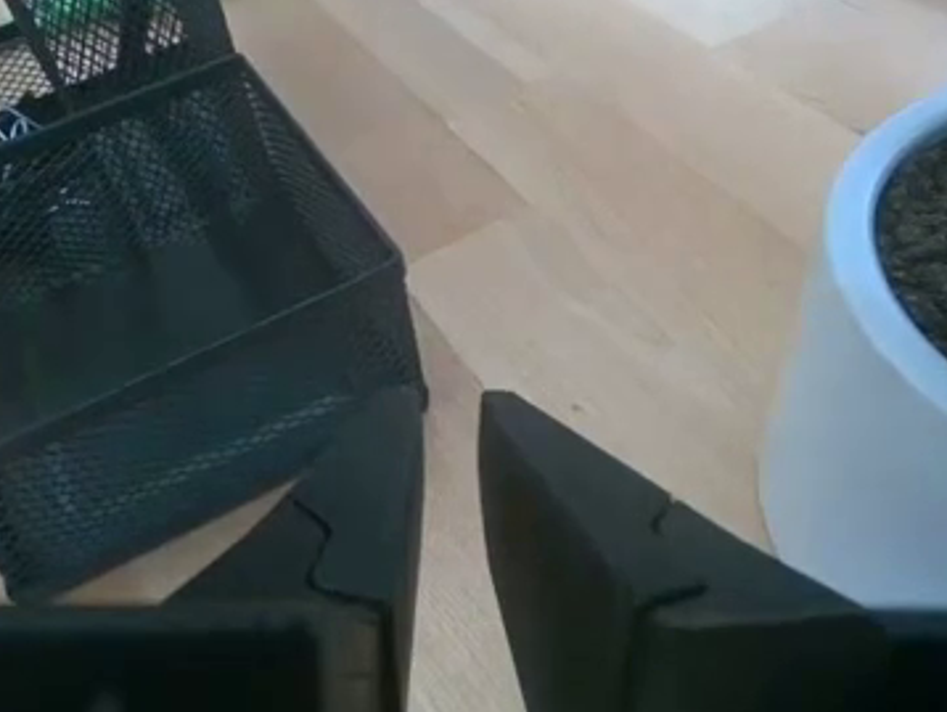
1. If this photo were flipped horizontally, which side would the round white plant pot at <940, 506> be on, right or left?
Left
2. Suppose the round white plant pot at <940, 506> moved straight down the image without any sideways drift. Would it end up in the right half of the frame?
Yes
